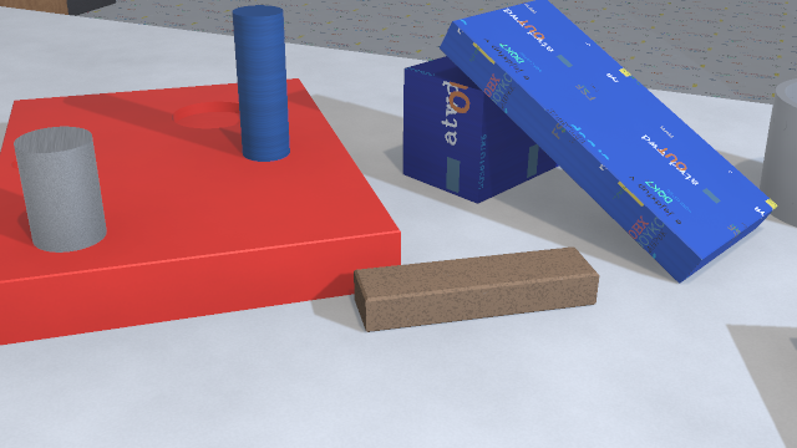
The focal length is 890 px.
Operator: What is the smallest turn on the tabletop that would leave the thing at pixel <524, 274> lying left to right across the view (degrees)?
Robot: 13
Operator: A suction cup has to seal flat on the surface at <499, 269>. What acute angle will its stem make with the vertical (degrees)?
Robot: 0
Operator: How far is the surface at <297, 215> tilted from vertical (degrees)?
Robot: 90
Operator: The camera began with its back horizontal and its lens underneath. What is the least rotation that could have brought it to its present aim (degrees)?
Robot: 64
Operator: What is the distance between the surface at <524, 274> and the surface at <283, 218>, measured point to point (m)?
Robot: 0.08
